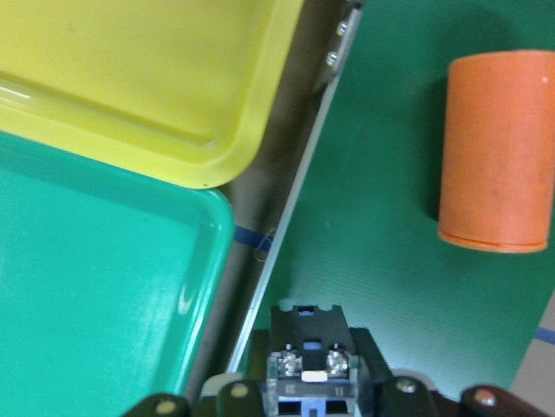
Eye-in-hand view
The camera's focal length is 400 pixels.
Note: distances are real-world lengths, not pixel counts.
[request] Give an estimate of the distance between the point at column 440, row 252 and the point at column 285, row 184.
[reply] 10.4 cm
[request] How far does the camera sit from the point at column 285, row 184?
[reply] 26.4 cm
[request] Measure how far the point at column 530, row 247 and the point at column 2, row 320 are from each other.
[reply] 30.4 cm
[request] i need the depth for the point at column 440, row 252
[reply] 20.8 cm
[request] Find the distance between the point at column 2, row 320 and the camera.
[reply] 25.8 cm
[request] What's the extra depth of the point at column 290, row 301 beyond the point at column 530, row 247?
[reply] 3.2 cm
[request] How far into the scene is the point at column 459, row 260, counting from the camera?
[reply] 20.9 cm
